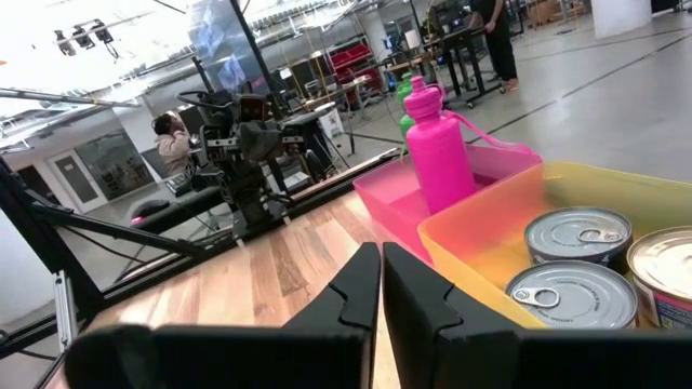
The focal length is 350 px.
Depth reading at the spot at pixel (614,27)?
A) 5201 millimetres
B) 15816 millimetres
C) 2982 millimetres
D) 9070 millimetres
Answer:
A
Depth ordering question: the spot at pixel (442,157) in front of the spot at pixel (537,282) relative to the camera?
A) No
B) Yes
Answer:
A
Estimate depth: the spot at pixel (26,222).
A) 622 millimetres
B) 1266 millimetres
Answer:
A
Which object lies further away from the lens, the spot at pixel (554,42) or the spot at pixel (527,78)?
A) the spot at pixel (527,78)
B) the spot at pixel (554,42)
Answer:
B
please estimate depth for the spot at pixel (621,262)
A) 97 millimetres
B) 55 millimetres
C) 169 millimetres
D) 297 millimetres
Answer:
D
